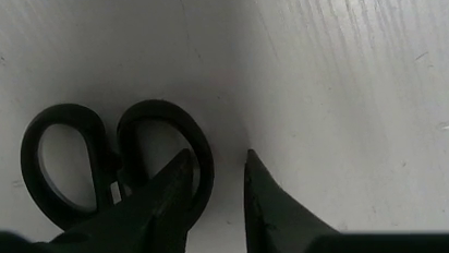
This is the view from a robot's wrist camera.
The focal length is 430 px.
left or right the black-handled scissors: left
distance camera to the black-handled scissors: 15cm
